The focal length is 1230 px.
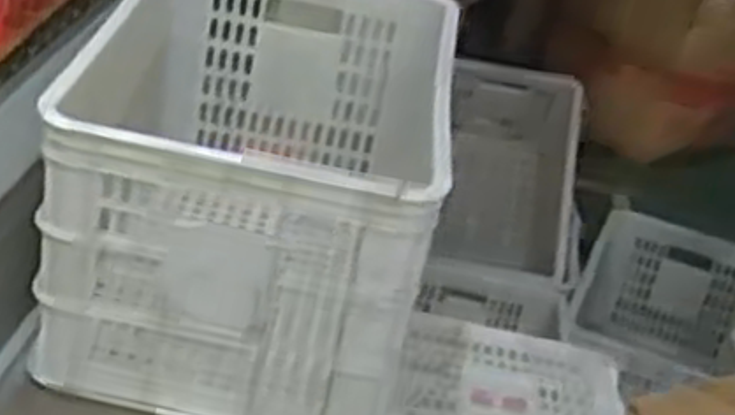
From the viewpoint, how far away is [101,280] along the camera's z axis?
1.063 metres

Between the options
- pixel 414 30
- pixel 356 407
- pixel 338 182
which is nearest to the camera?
pixel 338 182

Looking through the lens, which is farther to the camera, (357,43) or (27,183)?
(357,43)

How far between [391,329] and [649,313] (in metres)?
1.621

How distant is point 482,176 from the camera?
257.9cm

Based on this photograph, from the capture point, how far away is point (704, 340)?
2.535m

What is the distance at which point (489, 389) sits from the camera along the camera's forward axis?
1543mm

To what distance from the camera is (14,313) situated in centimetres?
114.3

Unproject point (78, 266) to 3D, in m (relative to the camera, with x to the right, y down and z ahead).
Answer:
(-0.254, 0.052, 1.059)

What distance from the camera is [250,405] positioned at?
3.676 feet

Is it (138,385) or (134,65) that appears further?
(134,65)

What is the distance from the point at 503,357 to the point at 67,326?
63.7cm

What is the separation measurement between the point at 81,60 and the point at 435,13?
1.534 feet

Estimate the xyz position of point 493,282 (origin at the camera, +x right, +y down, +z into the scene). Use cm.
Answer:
(23.8, 14.3, 238.5)

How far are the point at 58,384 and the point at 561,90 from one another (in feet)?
4.952

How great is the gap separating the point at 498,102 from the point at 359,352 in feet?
4.903

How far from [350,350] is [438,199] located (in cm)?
16.8

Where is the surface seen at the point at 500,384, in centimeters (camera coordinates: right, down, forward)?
(16.4, 22.0, 155.5)

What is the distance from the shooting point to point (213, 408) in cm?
112.7

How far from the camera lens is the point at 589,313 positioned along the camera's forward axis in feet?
8.825

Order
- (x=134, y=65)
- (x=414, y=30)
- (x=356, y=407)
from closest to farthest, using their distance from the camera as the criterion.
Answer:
(x=356, y=407) → (x=134, y=65) → (x=414, y=30)

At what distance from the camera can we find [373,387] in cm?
111.2

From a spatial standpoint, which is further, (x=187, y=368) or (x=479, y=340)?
(x=479, y=340)
